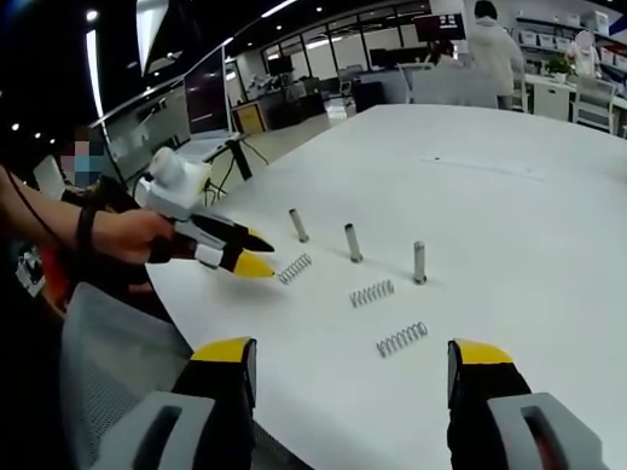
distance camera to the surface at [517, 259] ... 24.9cm
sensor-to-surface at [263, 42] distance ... 494.7cm
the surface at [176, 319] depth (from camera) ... 35.5cm
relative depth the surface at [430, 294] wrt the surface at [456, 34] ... -170.7cm
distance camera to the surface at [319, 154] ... 73.2cm
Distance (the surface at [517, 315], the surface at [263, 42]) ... 693.9cm
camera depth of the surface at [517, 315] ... 19.7cm
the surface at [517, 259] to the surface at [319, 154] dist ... 60.5cm
